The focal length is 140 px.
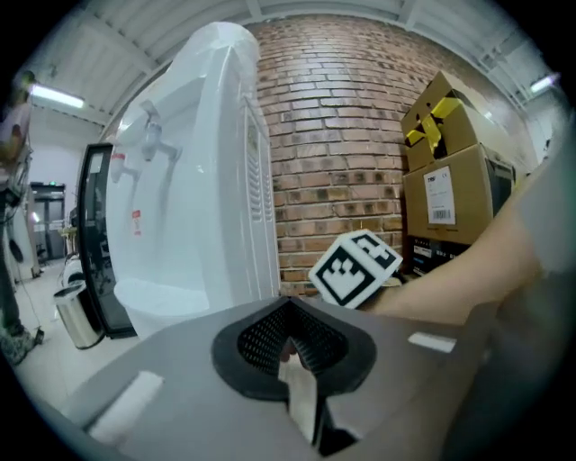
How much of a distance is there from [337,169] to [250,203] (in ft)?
1.362

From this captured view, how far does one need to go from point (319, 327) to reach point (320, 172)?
20.17 inches

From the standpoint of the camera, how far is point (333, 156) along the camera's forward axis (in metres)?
0.474

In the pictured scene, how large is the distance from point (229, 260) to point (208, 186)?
7.4cm

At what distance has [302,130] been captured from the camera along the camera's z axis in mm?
481

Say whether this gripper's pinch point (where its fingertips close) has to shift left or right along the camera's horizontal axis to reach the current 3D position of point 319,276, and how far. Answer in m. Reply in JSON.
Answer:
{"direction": "right", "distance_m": 0.030}

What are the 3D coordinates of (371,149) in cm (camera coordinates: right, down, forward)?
(33.6, -32.5, 44.6)

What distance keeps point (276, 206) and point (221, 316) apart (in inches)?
18.67

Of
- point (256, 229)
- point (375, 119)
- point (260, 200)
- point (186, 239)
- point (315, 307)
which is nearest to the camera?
point (315, 307)

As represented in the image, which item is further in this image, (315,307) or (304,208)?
(304,208)

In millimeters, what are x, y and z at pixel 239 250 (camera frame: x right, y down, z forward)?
(-56, 25, 154)

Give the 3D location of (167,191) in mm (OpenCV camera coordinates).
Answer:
(-166, -54, 149)

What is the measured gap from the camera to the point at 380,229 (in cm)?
46.8

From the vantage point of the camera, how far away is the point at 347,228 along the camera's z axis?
48.8 centimetres

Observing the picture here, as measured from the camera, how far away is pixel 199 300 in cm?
13.4

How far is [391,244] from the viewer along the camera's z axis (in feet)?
1.521

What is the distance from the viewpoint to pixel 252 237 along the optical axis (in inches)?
7.89

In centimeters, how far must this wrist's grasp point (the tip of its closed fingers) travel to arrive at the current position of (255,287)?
10.3

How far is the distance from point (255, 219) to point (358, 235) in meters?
0.157

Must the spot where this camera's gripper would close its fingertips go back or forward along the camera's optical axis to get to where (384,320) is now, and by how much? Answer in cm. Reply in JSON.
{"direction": "back", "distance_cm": 4.8}

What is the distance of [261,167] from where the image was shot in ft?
0.905

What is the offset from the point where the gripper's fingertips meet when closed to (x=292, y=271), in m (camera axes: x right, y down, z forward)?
(0.014, 0.116, 0.425)

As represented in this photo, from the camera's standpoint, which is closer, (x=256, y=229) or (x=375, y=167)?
(x=256, y=229)

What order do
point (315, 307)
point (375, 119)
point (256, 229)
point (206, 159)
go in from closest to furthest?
point (315, 307)
point (206, 159)
point (256, 229)
point (375, 119)

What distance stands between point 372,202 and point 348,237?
1.392ft

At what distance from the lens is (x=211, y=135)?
10.6cm

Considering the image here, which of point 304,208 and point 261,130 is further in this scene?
point 304,208
